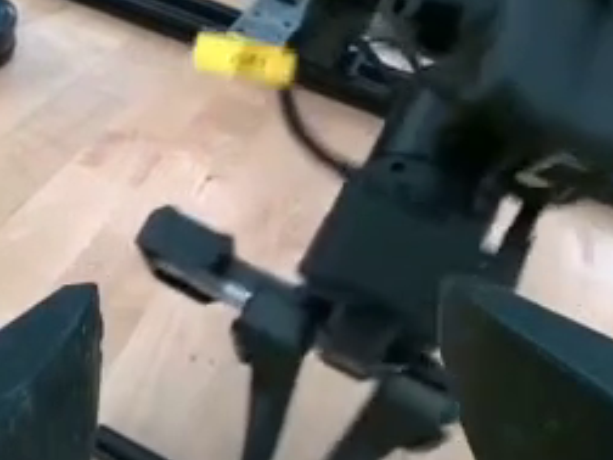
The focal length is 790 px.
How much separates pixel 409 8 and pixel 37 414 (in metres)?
0.275

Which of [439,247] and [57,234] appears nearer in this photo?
[439,247]

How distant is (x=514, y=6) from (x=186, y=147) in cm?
32.6

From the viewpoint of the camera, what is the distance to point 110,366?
367 mm

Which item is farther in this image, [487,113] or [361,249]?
[361,249]

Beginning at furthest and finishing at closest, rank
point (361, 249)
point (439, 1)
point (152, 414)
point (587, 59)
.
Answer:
point (152, 414) → point (439, 1) → point (361, 249) → point (587, 59)

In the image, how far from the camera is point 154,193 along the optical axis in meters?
0.487

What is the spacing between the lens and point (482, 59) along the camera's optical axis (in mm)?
260

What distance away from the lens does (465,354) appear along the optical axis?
0.336ft

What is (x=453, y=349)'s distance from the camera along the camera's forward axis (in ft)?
0.348

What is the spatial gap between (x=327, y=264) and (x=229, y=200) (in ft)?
0.752

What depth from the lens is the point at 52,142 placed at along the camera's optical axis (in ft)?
1.626

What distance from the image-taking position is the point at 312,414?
38.8 centimetres

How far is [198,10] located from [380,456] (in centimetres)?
52.5

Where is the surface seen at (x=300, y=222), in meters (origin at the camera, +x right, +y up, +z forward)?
(-0.006, 0.005, 0.515)

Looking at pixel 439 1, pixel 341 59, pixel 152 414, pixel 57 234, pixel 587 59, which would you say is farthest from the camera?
pixel 341 59

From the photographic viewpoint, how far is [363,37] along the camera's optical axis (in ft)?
2.234

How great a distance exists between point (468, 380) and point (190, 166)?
1.436 ft

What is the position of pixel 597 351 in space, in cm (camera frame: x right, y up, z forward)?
(2.9, -1.2, 8.5)

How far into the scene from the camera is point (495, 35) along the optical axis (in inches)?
10.11

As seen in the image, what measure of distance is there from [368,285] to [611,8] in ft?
0.390

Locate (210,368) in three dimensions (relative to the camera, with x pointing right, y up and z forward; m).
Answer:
(-0.048, -0.067, 0.387)

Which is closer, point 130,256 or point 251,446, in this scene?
point 251,446
